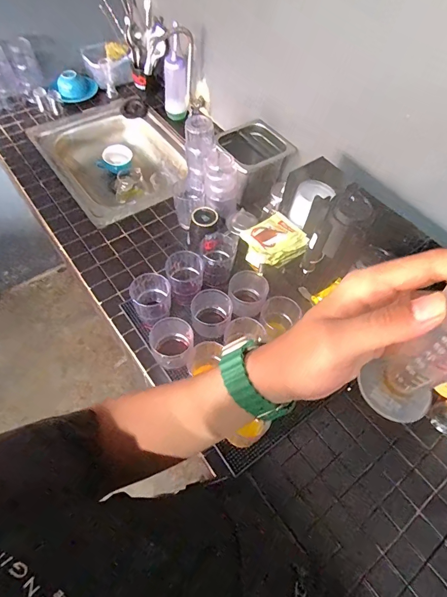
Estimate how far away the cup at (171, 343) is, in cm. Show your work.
Opposite edges: (171, 316), (171, 370)
Real size ~ 10.9 cm
Size in the image = 370 - 316 = 54 px
Focal length ~ 360 px
Depth = focal length * real size / size in the image = 360 * 10.9 / 54 = 72.7 cm
